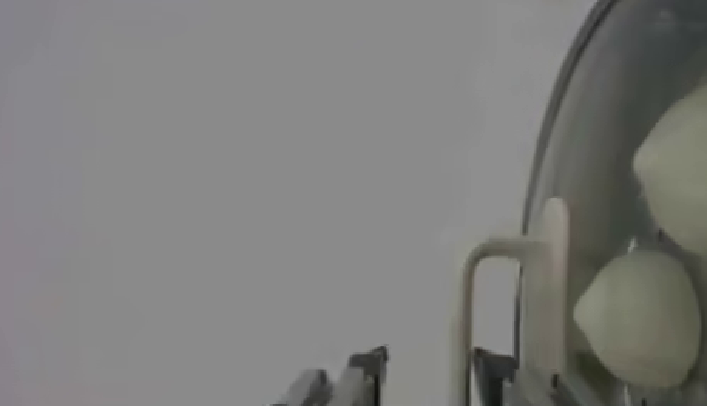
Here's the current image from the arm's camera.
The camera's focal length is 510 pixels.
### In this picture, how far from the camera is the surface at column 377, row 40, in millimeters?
around 543 mm

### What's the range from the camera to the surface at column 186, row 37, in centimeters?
around 56.2 cm

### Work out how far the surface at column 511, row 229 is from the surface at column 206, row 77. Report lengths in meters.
around 0.360 m

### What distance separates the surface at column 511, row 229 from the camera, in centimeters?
around 52.9 cm

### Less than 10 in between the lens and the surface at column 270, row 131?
nope

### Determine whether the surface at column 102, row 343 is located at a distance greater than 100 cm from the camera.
nope

